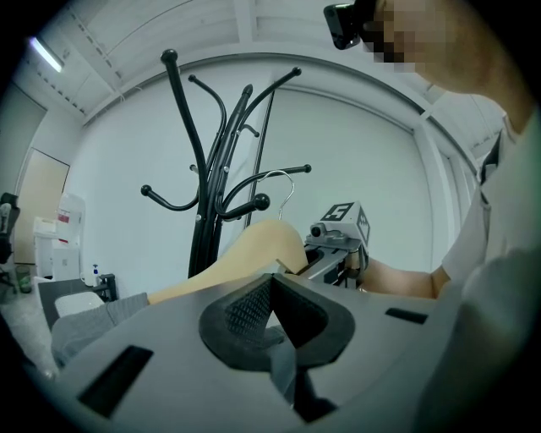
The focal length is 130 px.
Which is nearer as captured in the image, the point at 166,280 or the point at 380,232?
the point at 166,280

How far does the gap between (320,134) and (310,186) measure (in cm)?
41.8

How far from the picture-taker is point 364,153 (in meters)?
0.743

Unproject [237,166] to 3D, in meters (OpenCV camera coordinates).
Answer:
(-0.142, -0.210, 0.515)

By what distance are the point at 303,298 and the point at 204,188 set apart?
0.703 ft

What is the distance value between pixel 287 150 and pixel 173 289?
2.695 ft

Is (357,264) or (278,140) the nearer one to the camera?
(357,264)

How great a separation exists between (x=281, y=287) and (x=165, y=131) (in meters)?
1.020

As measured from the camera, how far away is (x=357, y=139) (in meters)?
0.760

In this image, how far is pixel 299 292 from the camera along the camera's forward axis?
73mm

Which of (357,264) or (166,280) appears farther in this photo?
(166,280)

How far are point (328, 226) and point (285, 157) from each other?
63.9cm

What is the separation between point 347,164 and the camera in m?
0.723

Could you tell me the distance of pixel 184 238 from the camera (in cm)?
48.6

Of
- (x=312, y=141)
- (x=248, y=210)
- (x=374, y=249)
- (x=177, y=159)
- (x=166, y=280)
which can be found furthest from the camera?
(x=312, y=141)

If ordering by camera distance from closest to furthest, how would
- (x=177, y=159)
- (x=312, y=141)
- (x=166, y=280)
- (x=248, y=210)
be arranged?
(x=248, y=210), (x=166, y=280), (x=177, y=159), (x=312, y=141)

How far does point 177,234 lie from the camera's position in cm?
48.7

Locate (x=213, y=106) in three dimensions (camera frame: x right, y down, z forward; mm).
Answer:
(-357, -669, 606)

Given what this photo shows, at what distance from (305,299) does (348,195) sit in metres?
0.782

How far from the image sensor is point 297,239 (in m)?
0.153

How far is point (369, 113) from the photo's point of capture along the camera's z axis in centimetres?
81.8

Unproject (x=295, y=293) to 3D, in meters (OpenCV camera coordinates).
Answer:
(0.015, 0.050, 0.074)

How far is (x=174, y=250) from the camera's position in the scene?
18.69 inches
